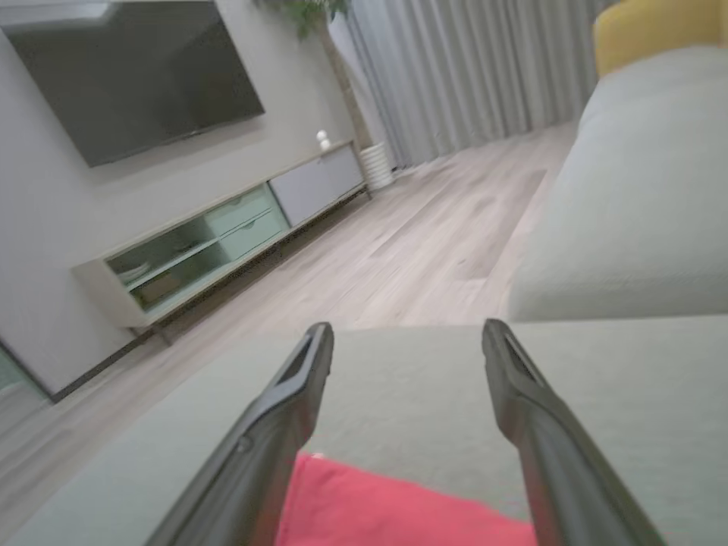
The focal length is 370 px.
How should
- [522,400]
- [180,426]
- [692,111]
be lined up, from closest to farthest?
[522,400], [180,426], [692,111]

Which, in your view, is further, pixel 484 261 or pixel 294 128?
pixel 294 128

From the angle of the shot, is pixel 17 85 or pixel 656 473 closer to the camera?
pixel 656 473

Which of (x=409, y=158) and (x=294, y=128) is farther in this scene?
(x=409, y=158)

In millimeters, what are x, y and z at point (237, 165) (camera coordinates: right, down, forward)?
(-828, -705, 2621)

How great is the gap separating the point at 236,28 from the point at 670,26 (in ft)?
8.688

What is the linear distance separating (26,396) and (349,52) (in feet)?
11.819

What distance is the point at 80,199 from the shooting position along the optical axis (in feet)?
6.454

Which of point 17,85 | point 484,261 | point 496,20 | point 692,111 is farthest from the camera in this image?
point 496,20

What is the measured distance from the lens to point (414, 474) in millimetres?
228

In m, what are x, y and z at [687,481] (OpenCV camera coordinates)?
(0.158, 0.101, 0.156)

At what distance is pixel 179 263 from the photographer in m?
2.044

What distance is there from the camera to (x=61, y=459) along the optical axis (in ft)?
4.255

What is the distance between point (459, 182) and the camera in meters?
2.555

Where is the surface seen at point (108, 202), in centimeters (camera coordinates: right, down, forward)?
(-130.9, -35.6, 205.8)

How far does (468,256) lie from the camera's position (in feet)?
4.694

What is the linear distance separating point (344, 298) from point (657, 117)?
1.151 meters

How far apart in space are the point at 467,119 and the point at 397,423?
145.43 inches

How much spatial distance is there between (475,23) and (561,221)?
329.4cm

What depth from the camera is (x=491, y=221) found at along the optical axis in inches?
65.36

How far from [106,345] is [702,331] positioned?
233.7 cm

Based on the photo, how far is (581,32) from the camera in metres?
2.743

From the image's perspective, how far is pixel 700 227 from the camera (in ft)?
1.266
